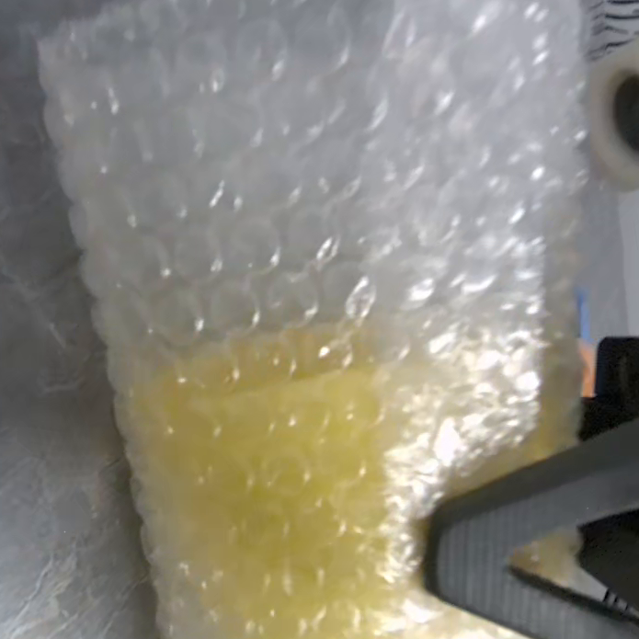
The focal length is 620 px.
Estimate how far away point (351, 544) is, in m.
0.114
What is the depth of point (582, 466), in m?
0.111
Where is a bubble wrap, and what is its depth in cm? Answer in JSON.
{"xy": [312, 120], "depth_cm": 10.1}
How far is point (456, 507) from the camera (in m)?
0.114
